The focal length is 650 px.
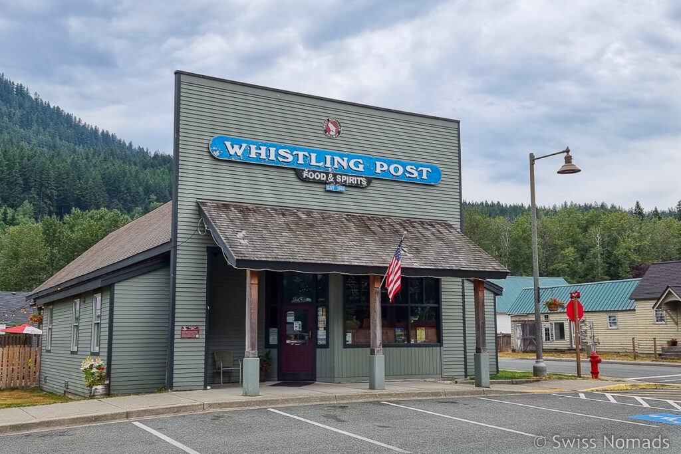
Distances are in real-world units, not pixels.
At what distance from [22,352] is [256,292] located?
12.5 m

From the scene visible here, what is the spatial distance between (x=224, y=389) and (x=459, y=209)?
949 centimetres

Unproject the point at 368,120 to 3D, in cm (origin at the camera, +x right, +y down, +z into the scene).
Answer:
(83, -320, 1956)

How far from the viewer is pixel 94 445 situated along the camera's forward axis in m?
9.45

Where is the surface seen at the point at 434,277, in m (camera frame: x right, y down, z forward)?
(2.65, 1.42, 18.31)

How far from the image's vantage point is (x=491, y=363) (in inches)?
846

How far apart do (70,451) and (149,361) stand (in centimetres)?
744

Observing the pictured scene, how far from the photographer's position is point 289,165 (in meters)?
18.1

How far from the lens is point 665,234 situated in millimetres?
79812

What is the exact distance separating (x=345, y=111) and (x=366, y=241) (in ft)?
13.9

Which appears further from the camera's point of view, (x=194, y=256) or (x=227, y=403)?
(x=194, y=256)

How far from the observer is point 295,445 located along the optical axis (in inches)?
371

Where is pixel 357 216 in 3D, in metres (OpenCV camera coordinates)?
(0.49, -0.31, 18.97)

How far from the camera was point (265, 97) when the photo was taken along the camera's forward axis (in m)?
18.1

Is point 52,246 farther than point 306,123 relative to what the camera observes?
Yes

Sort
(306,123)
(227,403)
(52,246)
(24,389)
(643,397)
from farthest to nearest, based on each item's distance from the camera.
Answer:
1. (52,246)
2. (24,389)
3. (306,123)
4. (643,397)
5. (227,403)

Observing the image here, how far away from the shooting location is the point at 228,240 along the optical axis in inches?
591

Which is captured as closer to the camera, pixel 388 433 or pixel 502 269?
pixel 388 433

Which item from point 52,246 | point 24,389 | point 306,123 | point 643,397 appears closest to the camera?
point 643,397

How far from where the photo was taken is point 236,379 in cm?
1833

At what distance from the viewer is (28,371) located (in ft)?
75.1

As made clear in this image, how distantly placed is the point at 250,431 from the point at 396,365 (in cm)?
865

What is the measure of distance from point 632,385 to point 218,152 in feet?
43.7
